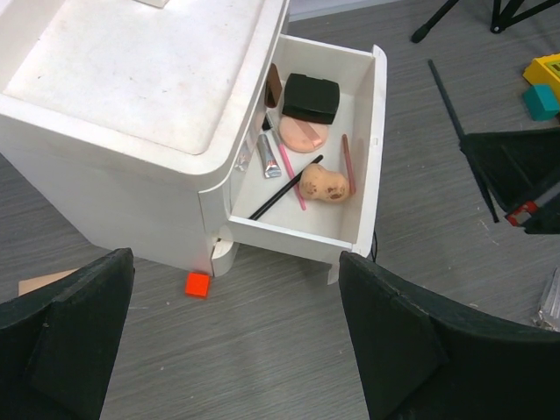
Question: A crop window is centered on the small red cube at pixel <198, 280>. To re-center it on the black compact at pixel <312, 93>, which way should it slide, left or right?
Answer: Right.

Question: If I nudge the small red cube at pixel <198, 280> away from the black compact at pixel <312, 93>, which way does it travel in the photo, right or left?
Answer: Left.

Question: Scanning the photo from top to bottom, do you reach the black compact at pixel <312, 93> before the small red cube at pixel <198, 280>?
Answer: Yes.

